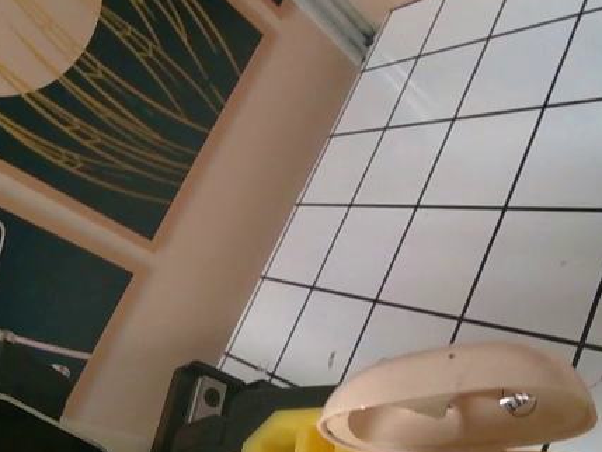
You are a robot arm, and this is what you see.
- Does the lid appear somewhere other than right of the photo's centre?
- no
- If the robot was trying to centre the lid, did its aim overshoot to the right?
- no
